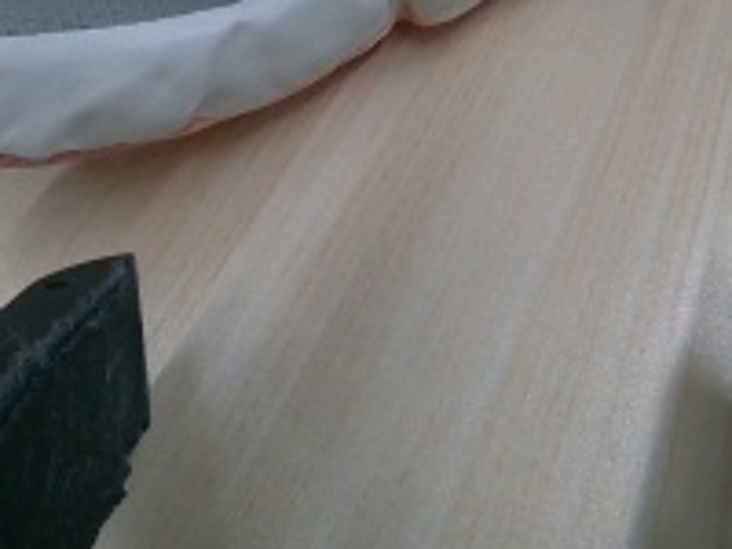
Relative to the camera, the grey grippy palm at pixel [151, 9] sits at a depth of 0.10 m.
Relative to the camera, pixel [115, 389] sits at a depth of 0.08 m.
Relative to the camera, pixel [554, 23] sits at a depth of 0.14 m.
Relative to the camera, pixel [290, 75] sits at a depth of 0.11 m.
